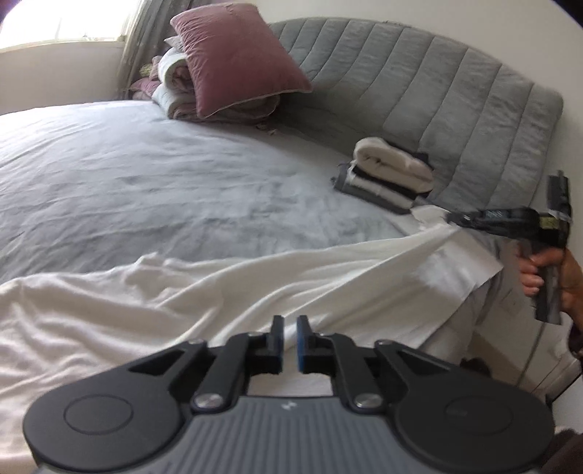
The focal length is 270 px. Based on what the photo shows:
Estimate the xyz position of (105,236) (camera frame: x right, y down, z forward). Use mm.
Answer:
(-193, -22, 240)

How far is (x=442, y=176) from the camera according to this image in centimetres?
72.2

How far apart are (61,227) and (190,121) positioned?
0.792 m

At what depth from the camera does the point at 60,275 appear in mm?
162

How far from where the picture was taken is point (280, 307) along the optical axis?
22.4cm

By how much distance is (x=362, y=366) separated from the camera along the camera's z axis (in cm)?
7.6

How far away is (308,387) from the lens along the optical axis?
0.562 ft

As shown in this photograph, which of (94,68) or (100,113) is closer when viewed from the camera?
(100,113)

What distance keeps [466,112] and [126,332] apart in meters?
0.982

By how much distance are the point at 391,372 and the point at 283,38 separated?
1595 millimetres

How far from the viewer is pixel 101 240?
23.3 centimetres

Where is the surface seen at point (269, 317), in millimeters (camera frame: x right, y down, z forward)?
(-16, 48, 216)

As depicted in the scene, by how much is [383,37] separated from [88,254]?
3.940ft

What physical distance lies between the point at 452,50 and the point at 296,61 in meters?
0.733

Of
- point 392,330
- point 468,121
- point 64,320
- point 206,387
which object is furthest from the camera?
point 468,121

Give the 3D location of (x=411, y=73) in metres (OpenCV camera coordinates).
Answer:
(0.444, -0.665, 0.746)

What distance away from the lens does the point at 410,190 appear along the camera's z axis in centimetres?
54.6

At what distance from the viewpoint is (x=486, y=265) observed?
500mm

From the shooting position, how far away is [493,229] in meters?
0.309

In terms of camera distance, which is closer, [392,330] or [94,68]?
[392,330]

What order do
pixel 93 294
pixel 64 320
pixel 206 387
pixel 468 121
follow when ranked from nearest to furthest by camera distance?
pixel 206 387 < pixel 64 320 < pixel 93 294 < pixel 468 121

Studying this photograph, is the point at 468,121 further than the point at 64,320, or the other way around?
the point at 468,121

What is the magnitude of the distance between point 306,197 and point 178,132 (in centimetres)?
47.0
